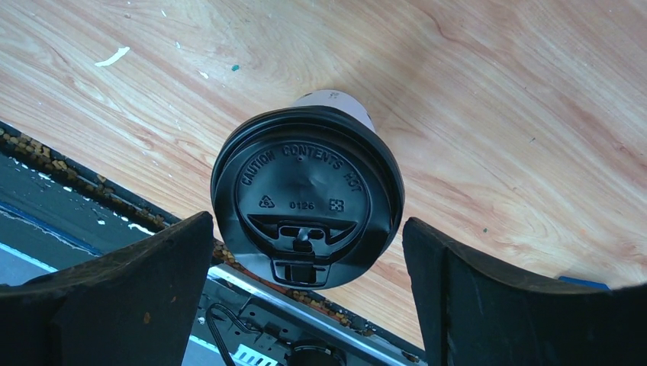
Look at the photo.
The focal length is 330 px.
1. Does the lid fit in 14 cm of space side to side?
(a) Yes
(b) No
a
